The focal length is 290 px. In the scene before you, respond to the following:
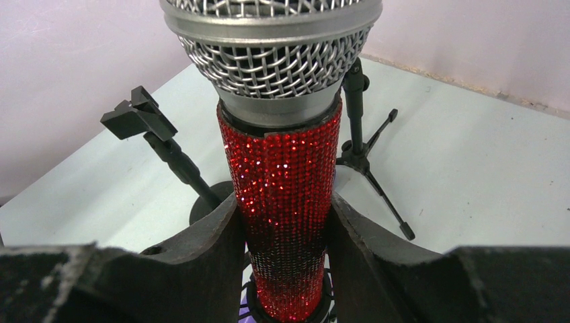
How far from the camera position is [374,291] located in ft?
0.22

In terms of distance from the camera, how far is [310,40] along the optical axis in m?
0.06

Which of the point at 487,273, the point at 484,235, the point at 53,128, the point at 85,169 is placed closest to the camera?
the point at 487,273

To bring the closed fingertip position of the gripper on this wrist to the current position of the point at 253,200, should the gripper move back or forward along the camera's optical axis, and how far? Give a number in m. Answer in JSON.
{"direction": "back", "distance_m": 0.052}

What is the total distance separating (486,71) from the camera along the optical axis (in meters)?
0.46

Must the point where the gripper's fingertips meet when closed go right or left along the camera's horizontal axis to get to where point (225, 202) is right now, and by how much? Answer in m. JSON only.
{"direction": "left", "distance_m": 0.026}

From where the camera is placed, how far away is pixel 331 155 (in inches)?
3.58

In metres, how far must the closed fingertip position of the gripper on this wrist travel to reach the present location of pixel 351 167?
0.29

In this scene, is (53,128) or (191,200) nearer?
(191,200)

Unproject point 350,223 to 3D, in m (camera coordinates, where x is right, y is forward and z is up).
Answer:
(0.022, 0.099, -0.021)

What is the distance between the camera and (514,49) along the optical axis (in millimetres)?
409

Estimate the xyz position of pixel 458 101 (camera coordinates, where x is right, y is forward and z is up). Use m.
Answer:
(0.273, 0.460, 0.097)

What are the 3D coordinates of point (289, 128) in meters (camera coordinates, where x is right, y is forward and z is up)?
(0.001, 0.077, 0.009)

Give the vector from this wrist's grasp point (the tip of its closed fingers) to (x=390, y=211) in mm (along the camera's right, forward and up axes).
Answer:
(136, 231, -47)

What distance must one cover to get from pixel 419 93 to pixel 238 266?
475 millimetres

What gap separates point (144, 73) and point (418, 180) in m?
0.67

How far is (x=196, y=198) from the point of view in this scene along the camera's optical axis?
0.47 meters

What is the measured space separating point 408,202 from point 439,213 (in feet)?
0.13

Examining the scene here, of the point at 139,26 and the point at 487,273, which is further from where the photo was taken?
the point at 139,26

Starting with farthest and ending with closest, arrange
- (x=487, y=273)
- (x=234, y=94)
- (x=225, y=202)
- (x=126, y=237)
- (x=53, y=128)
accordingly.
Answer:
(x=53, y=128)
(x=126, y=237)
(x=225, y=202)
(x=234, y=94)
(x=487, y=273)

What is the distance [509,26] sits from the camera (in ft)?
1.29

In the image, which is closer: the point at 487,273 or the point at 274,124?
the point at 487,273

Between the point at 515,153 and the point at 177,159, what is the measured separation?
17.13 inches

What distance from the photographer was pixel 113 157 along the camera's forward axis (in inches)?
22.83

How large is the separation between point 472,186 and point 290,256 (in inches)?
13.90

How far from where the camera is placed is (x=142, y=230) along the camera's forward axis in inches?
17.99

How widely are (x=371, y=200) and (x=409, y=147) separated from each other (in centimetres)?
10.8
